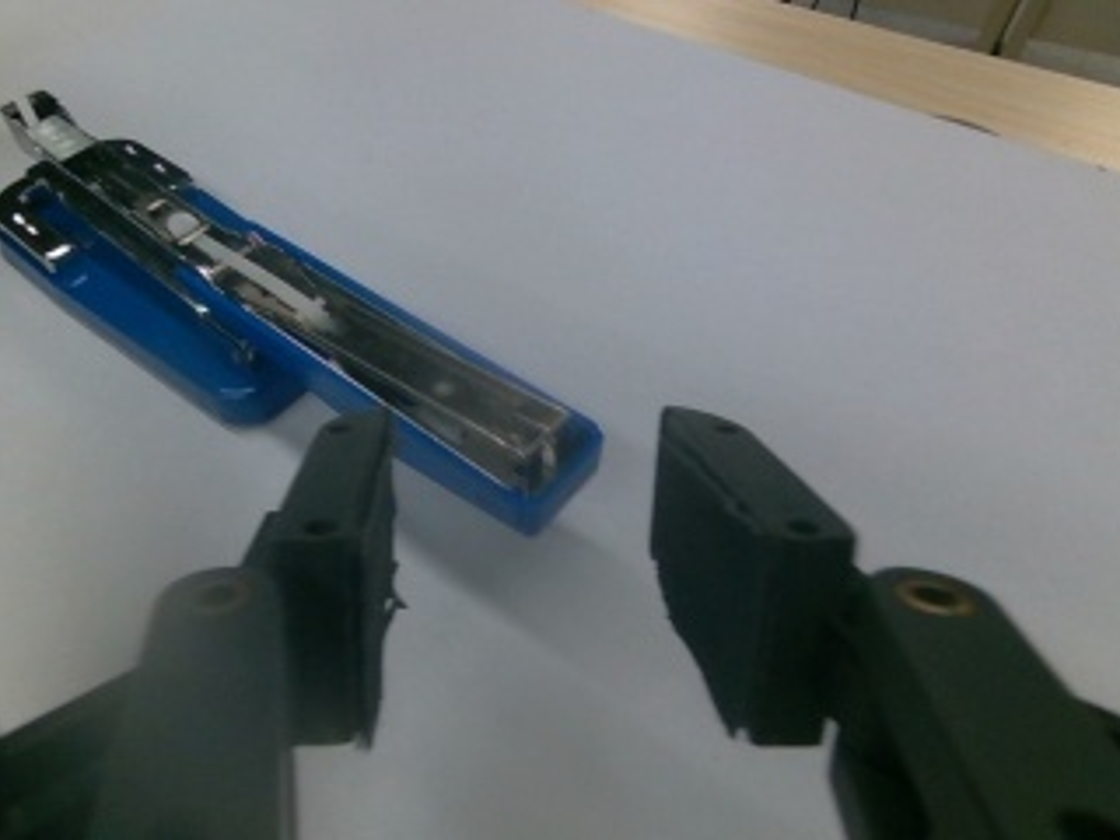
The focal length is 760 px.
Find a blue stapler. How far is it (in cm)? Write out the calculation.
Pixel: (253, 327)
Edges: (219, 418), (316, 260)
Span in pixels = sqrt((316 - 219)^2 + (418 - 260)^2) = 185 px
True span ≈ 4.7 cm
Distance from the camera = focal length * true span / span in pixels = 760 * 4.7 / 185 = 19.3 cm
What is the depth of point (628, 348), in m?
0.208
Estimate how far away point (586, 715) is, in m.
0.148
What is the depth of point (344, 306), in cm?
17.5
